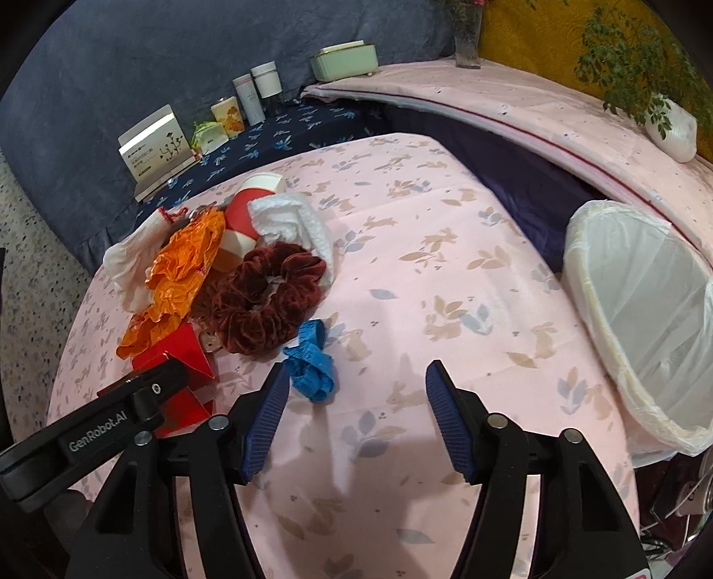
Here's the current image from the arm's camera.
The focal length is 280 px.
Input: Estimate depth: the spot at x=402, y=76.
Output: About 58.4 cm.
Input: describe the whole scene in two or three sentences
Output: A black gripper labelled GenRobot.AI reaches over a table covered in pink leaf-print cloth, where orange, red, white, brown and blue items are bunched together on the left. Behind it, small containers and boxes sit on a dark patterned cloth, and a leafy plant in a white pot stands on another pink-covered surface. A bin with a whitish liner is at the right.
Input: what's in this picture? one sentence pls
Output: A black two-fingered gripper is over a pink leaf-patterned tabletop with a pile of crumpled, colourful items on it and a lined bin to the right.
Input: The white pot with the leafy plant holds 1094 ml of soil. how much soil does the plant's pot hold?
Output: It holds 1094 ml of soil.
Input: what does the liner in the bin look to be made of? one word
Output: Plastic
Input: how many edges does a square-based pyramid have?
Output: Eight edges
